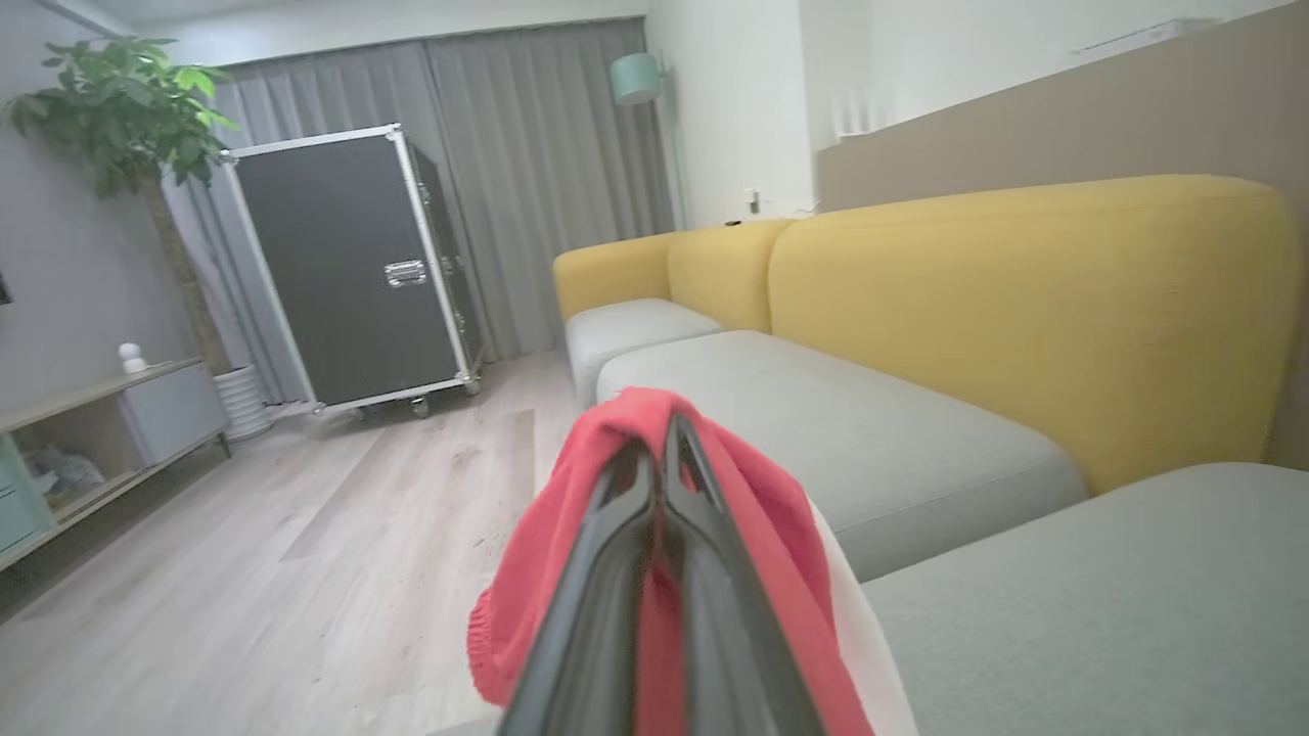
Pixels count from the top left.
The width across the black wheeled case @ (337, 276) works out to 0.7 m.
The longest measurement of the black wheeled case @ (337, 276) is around 1.2 m.
